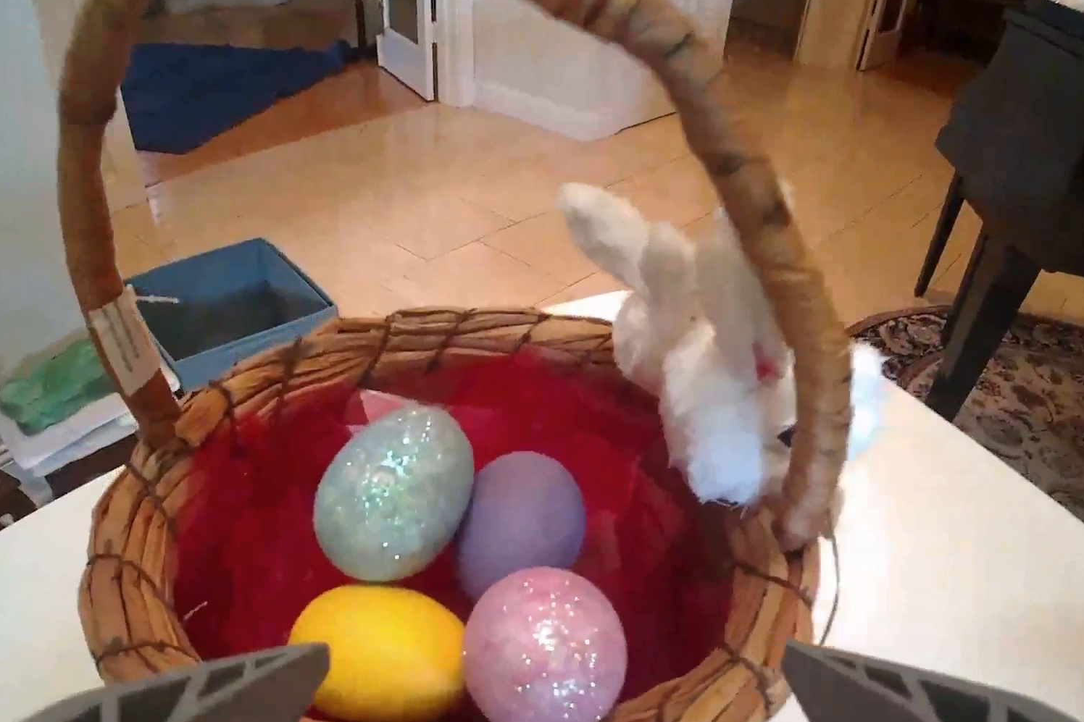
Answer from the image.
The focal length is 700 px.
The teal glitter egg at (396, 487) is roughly five centimetres across.
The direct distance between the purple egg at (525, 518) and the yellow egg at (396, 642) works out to five centimetres.
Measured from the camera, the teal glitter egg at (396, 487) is nineteen centimetres away.
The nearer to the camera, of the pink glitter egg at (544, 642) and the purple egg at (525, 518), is the pink glitter egg.
